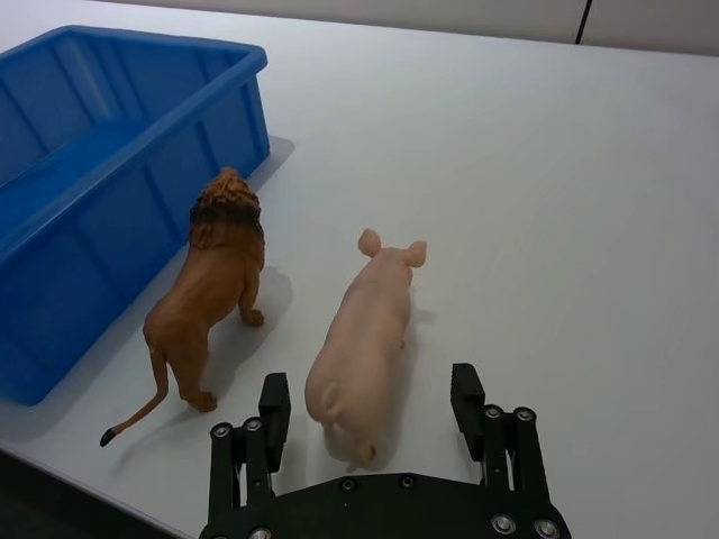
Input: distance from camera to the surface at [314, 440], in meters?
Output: The camera is 0.183 m from the surface at [314, 440].
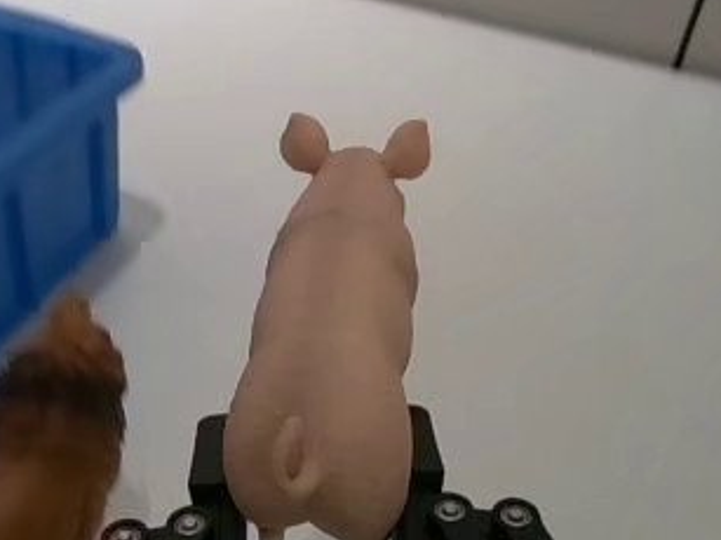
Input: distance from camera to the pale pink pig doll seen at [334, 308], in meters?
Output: The camera is 0.163 m from the pale pink pig doll seen at [334, 308].
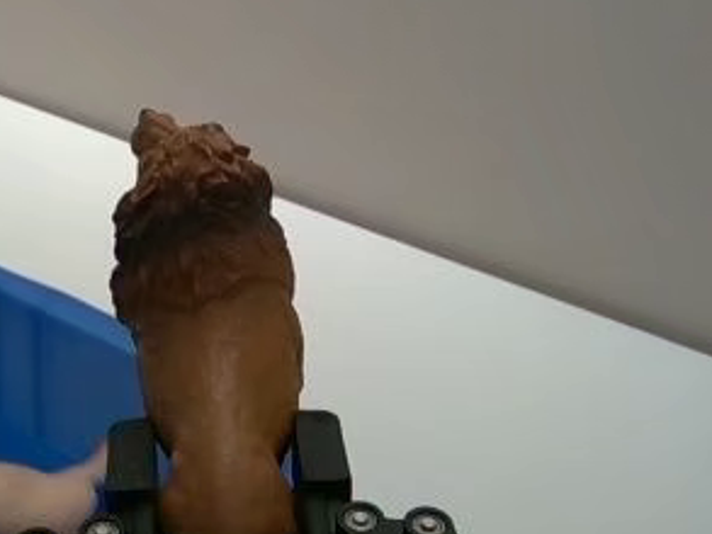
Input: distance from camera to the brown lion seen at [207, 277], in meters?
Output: The camera is 0.169 m from the brown lion seen at [207, 277].
